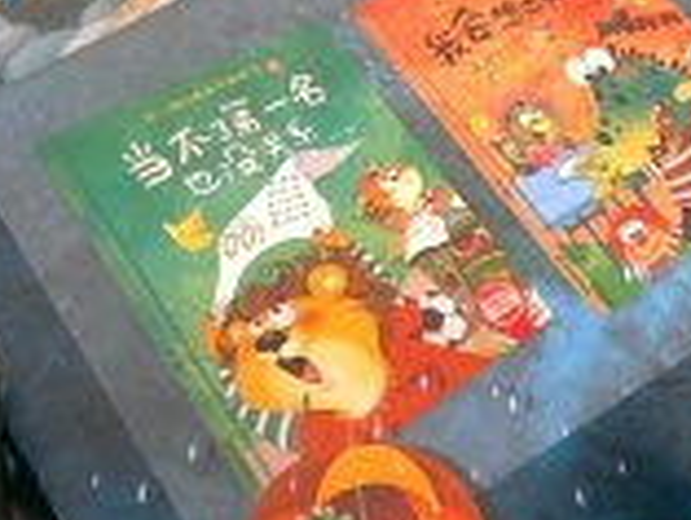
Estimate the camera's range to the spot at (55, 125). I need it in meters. around 0.10 m
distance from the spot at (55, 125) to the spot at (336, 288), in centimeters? around 4 cm
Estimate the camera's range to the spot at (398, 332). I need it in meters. around 0.10 m
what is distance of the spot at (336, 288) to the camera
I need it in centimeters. around 10 cm
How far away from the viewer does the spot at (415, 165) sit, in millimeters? around 105 mm
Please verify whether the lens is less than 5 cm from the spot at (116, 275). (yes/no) no
